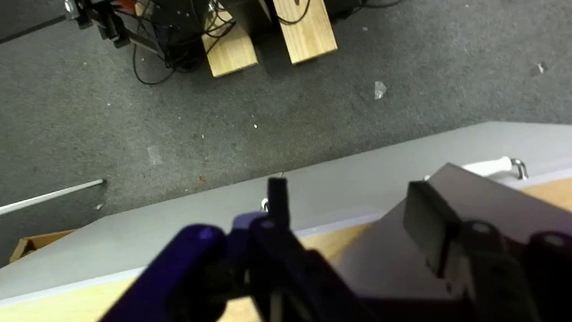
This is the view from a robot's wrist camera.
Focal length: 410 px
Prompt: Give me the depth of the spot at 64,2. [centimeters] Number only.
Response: 46.2

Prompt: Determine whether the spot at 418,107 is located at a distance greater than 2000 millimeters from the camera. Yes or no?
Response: no

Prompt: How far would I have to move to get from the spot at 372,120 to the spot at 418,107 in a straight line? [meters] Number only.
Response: 0.133

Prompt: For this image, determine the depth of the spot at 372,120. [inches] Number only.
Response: 47.3

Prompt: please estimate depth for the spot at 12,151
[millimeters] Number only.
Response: 1310

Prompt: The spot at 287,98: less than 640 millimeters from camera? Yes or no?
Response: no

